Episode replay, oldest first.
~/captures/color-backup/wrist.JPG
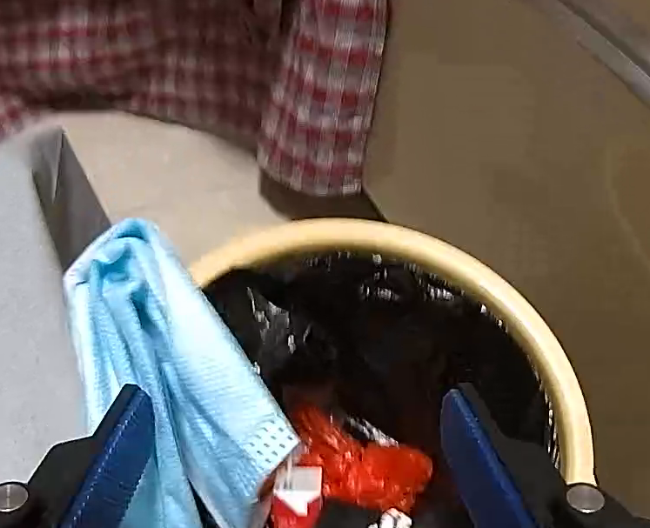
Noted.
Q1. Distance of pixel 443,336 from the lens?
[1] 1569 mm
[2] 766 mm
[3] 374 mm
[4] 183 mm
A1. [3]

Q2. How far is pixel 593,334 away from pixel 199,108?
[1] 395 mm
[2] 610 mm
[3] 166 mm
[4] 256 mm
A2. [2]

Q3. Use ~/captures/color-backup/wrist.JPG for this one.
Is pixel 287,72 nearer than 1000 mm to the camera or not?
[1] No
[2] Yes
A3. [2]

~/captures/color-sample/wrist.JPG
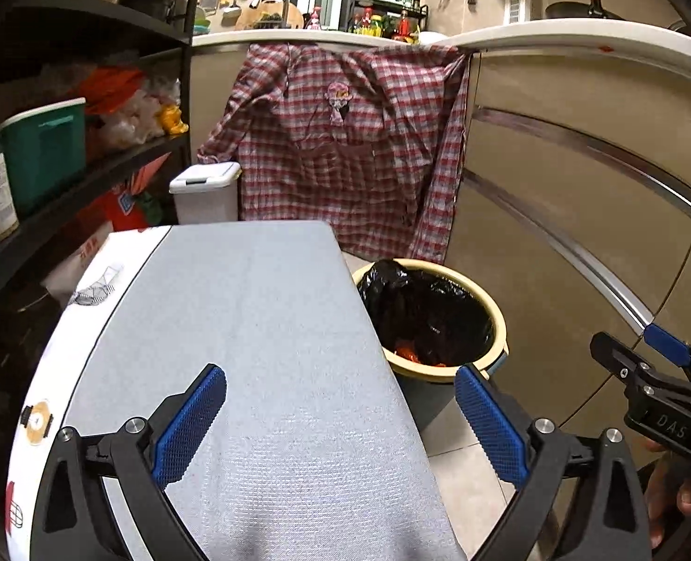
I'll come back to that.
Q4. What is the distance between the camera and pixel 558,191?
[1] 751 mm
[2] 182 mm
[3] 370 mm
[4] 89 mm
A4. [3]

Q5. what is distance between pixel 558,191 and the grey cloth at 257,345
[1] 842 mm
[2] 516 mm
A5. [2]

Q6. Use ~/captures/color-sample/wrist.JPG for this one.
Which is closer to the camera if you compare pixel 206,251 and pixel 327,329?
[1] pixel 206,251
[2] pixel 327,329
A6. [2]

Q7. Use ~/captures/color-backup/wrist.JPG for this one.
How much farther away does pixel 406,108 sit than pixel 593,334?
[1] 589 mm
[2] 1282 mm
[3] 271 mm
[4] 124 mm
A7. [4]

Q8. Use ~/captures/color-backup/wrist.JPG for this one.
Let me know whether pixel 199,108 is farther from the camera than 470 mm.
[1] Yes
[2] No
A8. [1]

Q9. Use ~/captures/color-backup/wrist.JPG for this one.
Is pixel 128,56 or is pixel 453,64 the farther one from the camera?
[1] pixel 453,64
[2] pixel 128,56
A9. [2]

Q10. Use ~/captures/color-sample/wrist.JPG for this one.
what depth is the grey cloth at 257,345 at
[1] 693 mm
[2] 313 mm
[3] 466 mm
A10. [2]

